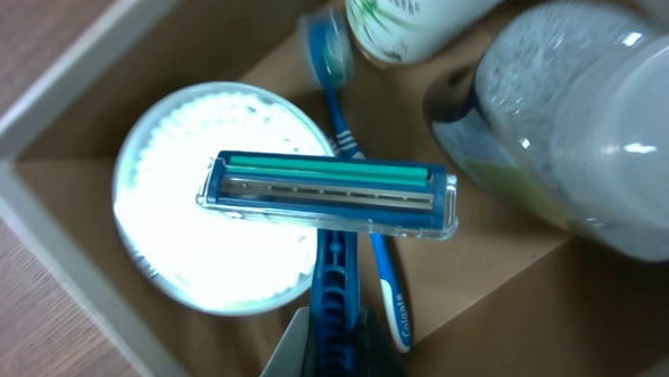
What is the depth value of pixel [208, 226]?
0.125 meters from the camera.
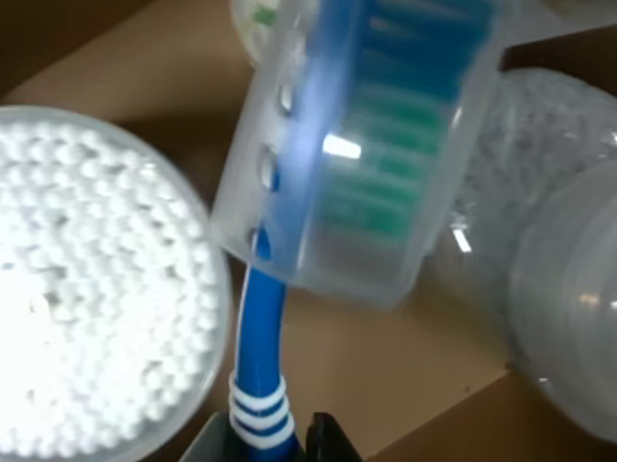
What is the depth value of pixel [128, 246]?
0.119 meters from the camera.
